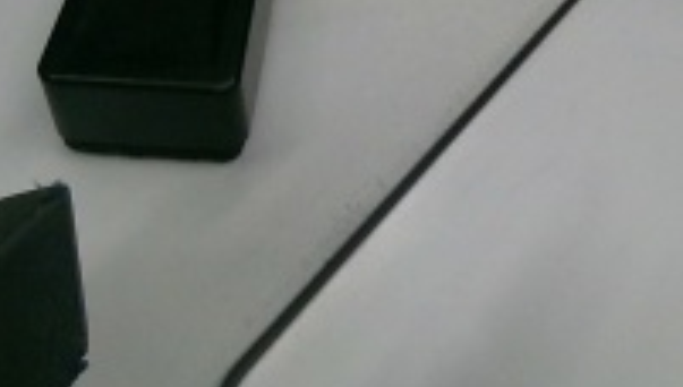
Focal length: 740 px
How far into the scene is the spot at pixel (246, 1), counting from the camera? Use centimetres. 19.5 centimetres
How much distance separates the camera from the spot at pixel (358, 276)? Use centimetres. 17.8 centimetres
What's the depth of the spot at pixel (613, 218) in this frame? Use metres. 0.188 metres
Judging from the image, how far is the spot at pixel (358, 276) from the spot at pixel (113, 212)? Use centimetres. 6.5 centimetres
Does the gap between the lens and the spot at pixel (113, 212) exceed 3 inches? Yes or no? yes
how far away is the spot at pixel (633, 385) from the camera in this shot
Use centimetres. 16.4 centimetres
